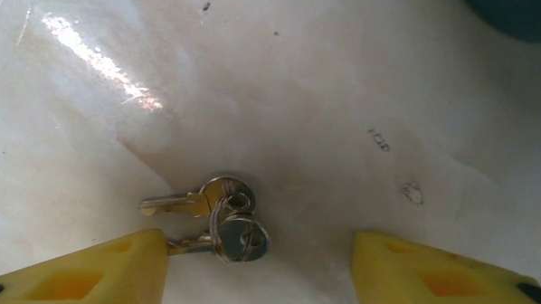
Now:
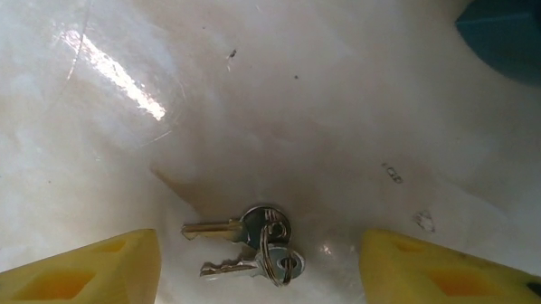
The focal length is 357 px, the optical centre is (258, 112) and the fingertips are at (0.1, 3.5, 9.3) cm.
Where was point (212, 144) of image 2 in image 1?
[183, 108]
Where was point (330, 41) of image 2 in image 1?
out of view
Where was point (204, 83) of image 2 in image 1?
[175, 40]
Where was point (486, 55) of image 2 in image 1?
[481, 8]
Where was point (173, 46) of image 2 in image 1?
out of view
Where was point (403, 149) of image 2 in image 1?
[392, 114]
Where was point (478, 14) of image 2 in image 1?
out of view
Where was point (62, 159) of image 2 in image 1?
[18, 127]
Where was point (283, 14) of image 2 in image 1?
out of view
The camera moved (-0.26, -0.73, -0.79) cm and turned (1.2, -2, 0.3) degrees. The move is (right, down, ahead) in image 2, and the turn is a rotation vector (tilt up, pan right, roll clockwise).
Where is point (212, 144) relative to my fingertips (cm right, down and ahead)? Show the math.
Match in image 1: (183, 108)
Lens distortion: small
Corrected for the turn = (183, 108) rotated by (-1.2, 2, -0.3) degrees = (196, 116)
Parallax in y = 116 − 144 = -28 px
Pixels from centre = 116 − 112 = 4 px
Depth = (focal length × move down − pixels from centre × move ahead) ÷ parallax = (357 × (-0.73) − 4 × (-0.79)) ÷ (-28) = (-260.61 − (-3.16)) ÷ (-28) = -257.45 ÷ (-28) = 9.2 cm
Right of the camera = (x − centre x) × depth ÷ focal length = (212 − 258) × 9.2 ÷ 357 = -1.2 cm
Down from the camera = (y − centre y) × depth ÷ focal length = (144 − 112) × 9.2 ÷ 357 = 0.8 cm
From the fingertips = (right, down, depth) − fingertips = (-1.2, 0.8, 9.2) − (0.1, 3.5, 9.3) = (-1.3, -2.7, -0.1) cm
Between the fingers? no
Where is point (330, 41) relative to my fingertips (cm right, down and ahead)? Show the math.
Match in image 1: out of view, so can't triangulate
Estimated depth ≈ 8.4 cm
Right of the camera = (x − centre x) × depth ÷ focal length = (330 − 258) × 8.4 ÷ 357 = 1.7 cm
Down from the camera = (y − centre y) × depth ÷ focal length = (41 − 112) × 8.4 ÷ 357 = -1.7 cm
From the fingertips = (right, down, depth) − fingertips = (1.7, -1.7, 8.4) − (0.1, 3.5, 9.3) = (1.6, -5.2, -0.9) cm
Between the fingers? no
